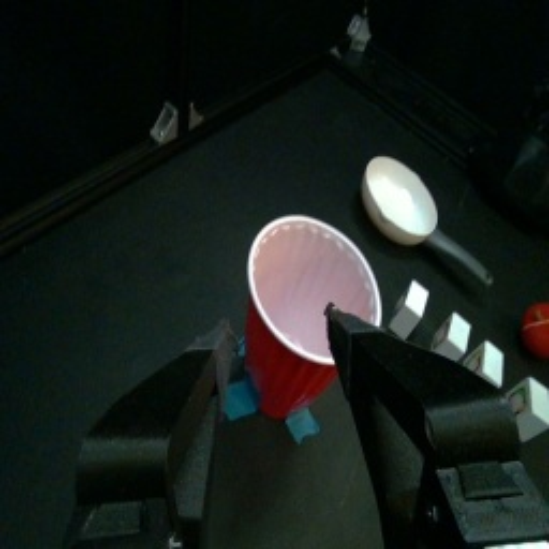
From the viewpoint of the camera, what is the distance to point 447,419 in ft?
0.239

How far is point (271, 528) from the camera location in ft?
0.874

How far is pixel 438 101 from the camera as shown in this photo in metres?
0.916

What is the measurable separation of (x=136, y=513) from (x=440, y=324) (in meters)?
0.448

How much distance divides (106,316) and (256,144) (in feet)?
1.038

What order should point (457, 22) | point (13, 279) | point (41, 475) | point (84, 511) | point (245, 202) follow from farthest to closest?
1. point (457, 22)
2. point (245, 202)
3. point (13, 279)
4. point (41, 475)
5. point (84, 511)

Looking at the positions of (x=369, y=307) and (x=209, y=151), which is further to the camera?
(x=209, y=151)

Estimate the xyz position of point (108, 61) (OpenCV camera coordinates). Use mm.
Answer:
(-178, -172, 353)

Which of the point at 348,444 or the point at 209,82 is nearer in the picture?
the point at 348,444

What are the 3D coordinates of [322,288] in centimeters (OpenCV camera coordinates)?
(4.2, 0.8, 30.1)

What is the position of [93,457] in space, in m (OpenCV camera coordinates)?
(-0.038, 0.028, 0.070)

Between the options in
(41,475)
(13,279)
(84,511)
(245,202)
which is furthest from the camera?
(245,202)

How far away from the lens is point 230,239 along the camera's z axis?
0.414 m

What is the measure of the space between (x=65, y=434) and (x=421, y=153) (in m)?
0.699

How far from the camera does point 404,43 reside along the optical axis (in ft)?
3.125

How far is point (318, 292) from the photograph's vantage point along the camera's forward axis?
304 millimetres

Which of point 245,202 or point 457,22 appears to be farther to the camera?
point 457,22

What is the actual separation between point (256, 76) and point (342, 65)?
27.5 cm

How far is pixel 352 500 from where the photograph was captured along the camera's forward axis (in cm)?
29.4

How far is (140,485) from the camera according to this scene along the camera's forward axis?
0.068 metres

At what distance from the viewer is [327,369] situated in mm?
227

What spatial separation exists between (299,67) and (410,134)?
26.2 cm

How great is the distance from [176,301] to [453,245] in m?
0.392
